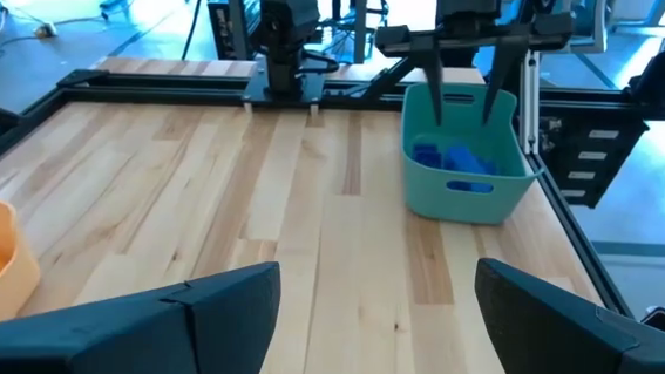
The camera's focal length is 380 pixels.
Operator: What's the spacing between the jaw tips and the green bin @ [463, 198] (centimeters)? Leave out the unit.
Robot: 31
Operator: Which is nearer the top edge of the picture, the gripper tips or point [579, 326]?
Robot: the gripper tips
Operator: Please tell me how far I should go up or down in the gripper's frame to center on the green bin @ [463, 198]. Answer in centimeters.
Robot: down: 7
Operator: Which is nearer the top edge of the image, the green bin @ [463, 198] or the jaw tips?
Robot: the green bin @ [463, 198]
